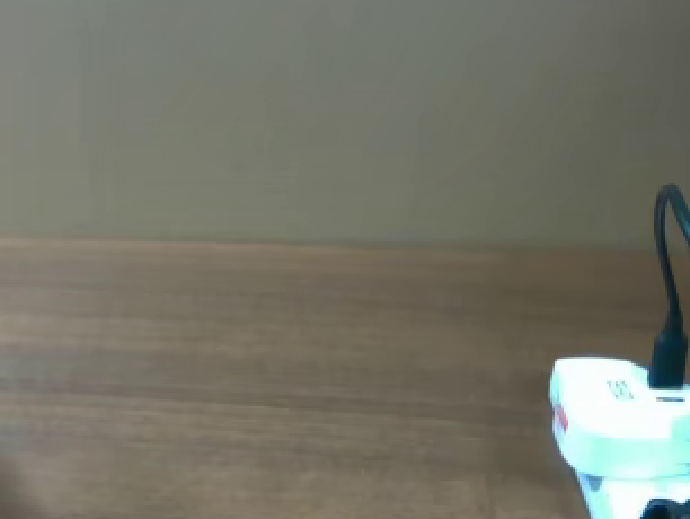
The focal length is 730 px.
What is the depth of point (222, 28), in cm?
57.8
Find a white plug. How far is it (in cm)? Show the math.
Position in the image: (637, 432)
Opposite edges: (638, 366), (638, 477)
Size in the image = 477 - 366 = 111 px
Physical size: about 5.4 cm
Depth = focal length * physical size / size in the image = 730 * 5.4 / 111 = 35.5 cm
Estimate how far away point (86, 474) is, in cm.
37.9
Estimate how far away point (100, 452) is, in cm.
39.6
